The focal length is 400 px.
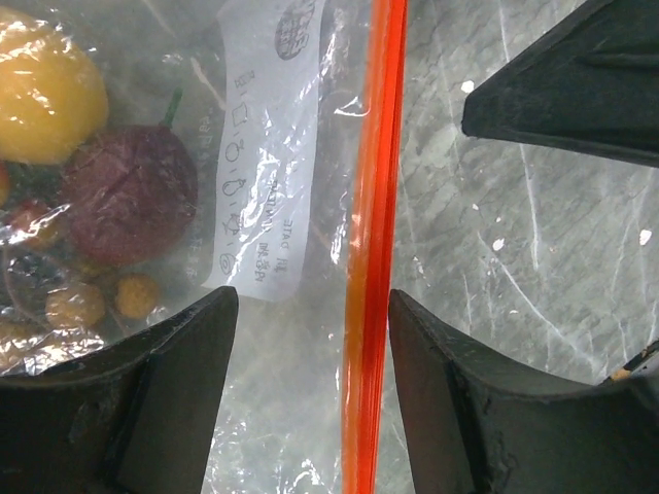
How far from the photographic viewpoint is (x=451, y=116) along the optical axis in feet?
0.747

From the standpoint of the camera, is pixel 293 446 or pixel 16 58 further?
pixel 293 446

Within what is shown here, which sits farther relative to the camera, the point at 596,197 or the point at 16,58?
the point at 596,197

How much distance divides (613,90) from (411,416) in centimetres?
9.8

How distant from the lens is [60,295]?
16.4 centimetres

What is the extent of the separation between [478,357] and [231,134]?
0.166 m

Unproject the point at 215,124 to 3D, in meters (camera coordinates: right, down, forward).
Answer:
(-0.058, -0.065, 0.208)

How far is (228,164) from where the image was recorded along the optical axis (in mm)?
206

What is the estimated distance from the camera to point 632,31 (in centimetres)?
9.8

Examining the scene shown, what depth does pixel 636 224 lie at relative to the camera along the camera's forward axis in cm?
26.2

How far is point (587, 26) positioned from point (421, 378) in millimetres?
100

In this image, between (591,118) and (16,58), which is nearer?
(591,118)

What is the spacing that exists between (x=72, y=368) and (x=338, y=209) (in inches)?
6.54

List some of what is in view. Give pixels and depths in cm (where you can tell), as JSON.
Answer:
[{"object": "zip-top bag", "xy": [278, 154]}, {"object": "zip strip", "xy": [371, 206], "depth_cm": 14.4}, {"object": "fake food", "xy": [129, 190], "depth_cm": 16.4}]

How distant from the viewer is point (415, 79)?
0.221 meters

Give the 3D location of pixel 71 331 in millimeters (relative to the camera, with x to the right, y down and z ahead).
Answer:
(-107, 34, 167)

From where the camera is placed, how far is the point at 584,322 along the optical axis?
0.881ft

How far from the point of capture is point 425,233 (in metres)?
0.238
